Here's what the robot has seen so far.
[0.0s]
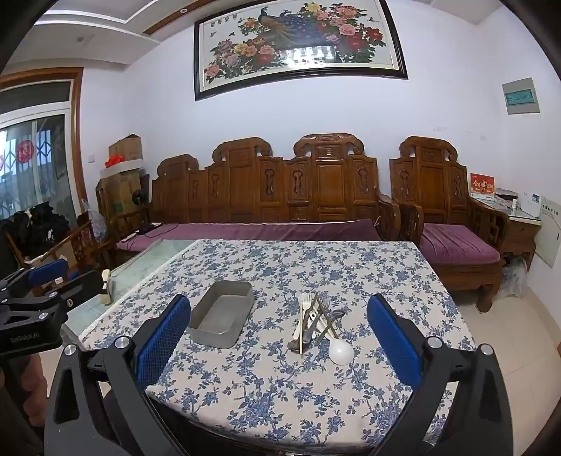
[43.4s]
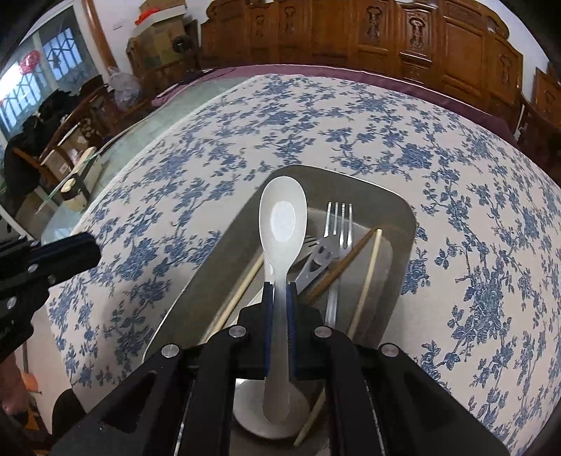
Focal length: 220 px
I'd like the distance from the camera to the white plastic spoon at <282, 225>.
0.5 feet
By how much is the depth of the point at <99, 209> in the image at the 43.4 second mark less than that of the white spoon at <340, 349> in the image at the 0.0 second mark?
0.3 feet
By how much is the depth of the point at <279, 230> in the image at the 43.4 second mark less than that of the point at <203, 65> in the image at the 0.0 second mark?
4.2 feet
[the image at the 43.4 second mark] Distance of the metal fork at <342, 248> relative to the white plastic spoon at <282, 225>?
0.2 feet
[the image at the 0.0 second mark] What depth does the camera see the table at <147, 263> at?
2.9 feet
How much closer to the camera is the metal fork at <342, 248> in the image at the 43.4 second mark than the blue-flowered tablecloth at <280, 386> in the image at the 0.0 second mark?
0.5 feet
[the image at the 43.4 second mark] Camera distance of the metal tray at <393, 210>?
0.5 feet
